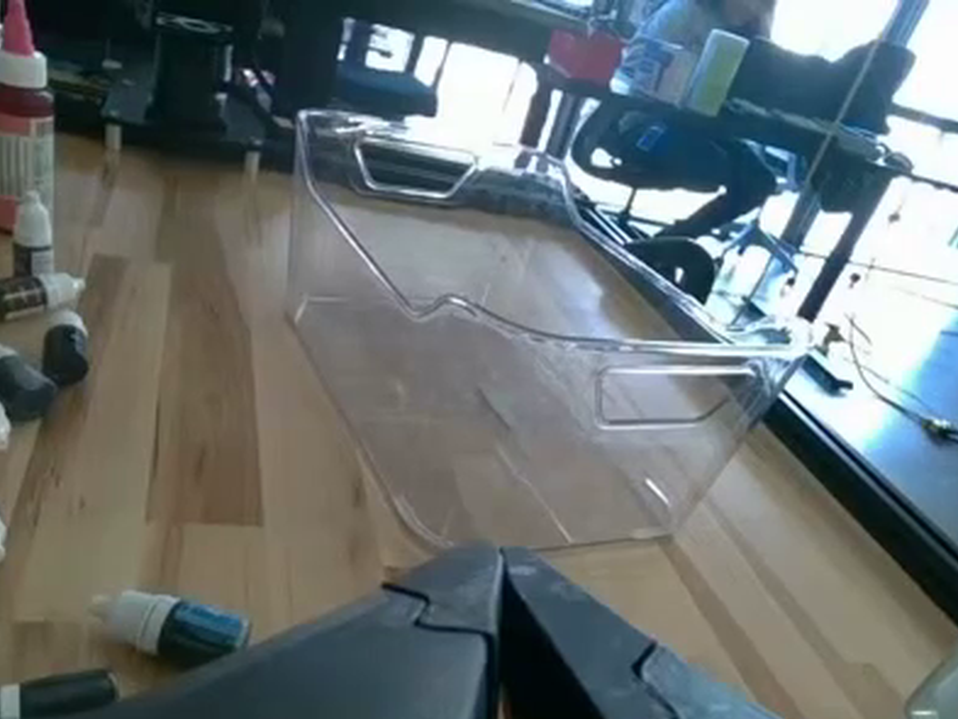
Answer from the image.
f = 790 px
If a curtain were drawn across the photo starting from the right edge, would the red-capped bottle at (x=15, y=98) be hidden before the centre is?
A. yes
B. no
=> B.
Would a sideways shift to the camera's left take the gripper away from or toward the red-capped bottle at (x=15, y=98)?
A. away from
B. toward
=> B.
